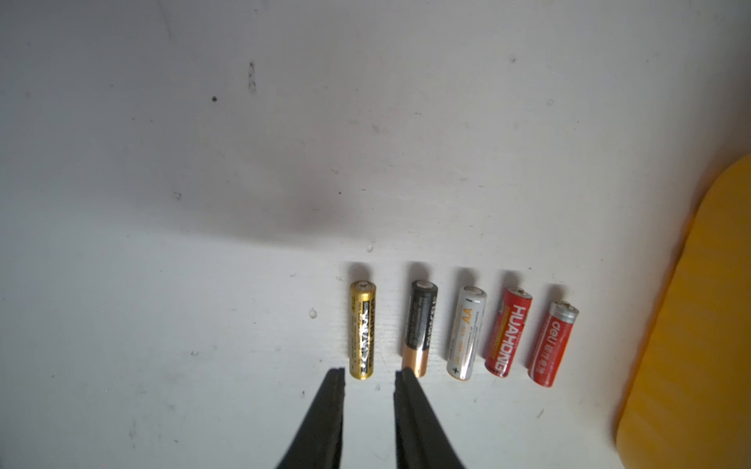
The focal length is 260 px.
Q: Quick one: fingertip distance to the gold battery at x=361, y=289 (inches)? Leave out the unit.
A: 1.7
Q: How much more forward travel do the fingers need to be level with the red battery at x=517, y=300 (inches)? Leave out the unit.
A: 1.9
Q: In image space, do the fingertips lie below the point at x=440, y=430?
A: no
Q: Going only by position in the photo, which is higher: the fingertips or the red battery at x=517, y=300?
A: the red battery at x=517, y=300
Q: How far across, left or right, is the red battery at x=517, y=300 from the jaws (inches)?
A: right 3.1
